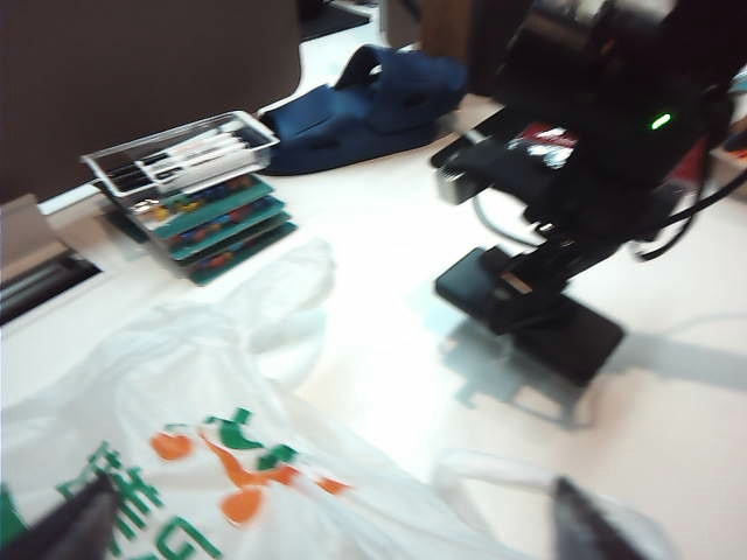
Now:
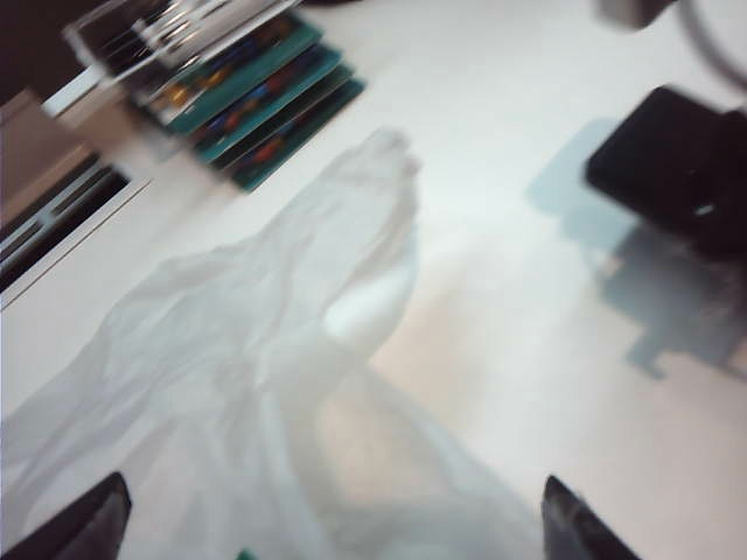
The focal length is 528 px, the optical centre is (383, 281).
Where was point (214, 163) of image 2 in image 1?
[180, 261]
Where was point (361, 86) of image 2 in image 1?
[294, 228]
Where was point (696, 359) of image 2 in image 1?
[495, 398]
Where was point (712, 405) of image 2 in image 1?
[503, 423]
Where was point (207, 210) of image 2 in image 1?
[167, 294]
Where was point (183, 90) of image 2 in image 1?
[165, 210]
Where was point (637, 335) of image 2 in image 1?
[462, 384]
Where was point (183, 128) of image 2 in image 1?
[162, 235]
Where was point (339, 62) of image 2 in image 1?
[282, 209]
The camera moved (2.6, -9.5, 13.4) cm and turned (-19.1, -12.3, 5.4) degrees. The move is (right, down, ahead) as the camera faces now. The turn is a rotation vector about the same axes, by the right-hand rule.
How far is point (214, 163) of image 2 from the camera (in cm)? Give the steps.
Same point in image 1: (180, 261)
Lens distortion: small
Corrected for the turn = (180, 261) rotated by (19.1, 12.3, -5.4) degrees = (285, 97)
Disparity in x = 285 - 214 = 71 px
Pixels from centre = 285 - 383 = -98 px
Depth = (focal length × move right - pixels from centre × move ahead) / disparity = (528 × 2.6 - (-98) × 13.4) / 71 = (1372.8 - (-1313.2)) / 71 = 2686 / 71 = 37.8 cm
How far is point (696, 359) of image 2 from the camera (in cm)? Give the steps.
Same point in image 1: (495, 398)
Lens distortion: small
Corrected for the turn = (495, 398) rotated by (19.1, 12.3, -5.4) degrees = (622, 204)
Disparity in y = 204 - 359 = -155 px
Pixels from centre = 204 - 281 = -77 px
Depth = (focal length × move down - pixels from centre × move ahead) / disparity = (528 × (-9.5) - (-77) × 13.4) / (-155) = (-5016 - (-1031.8)) / (-155) = -3984.2 / (-155) = 25.7 cm
